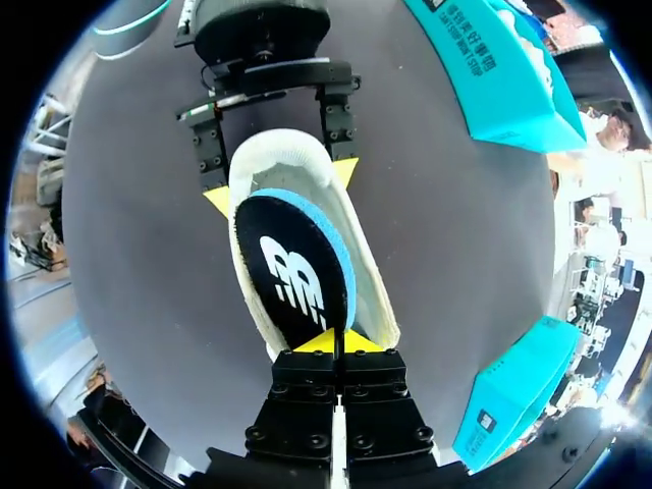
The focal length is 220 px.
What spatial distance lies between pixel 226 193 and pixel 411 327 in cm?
24.1

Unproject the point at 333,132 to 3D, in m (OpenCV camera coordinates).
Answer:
(-0.005, -0.084, 0.137)

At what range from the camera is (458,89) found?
20.6 cm

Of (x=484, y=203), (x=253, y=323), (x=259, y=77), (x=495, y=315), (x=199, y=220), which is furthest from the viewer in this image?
(x=495, y=315)

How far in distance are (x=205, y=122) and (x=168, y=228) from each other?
0.12 m

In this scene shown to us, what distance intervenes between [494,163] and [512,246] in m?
0.14

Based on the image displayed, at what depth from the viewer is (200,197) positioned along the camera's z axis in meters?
0.17

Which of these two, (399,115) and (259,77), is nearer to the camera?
(259,77)

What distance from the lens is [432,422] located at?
0.972ft

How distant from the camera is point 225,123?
0.540 ft

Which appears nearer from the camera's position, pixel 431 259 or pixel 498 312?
pixel 431 259

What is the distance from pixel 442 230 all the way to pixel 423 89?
18.9 cm

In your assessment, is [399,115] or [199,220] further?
[399,115]

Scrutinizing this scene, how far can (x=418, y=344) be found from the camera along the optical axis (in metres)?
0.25

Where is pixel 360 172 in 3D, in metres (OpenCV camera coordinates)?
(0.020, -0.077, 0.203)

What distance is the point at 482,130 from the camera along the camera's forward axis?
207mm

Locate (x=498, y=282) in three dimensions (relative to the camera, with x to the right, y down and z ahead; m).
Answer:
(0.256, 0.052, 0.276)

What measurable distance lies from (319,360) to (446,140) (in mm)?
273

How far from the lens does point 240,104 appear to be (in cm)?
11.8

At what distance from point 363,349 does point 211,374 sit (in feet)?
0.71

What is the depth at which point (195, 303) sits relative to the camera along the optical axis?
0.18m

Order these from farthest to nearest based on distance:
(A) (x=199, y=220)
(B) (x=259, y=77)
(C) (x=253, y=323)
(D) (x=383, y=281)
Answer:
(D) (x=383, y=281) → (C) (x=253, y=323) → (A) (x=199, y=220) → (B) (x=259, y=77)

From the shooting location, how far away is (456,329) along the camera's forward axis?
26.4 centimetres
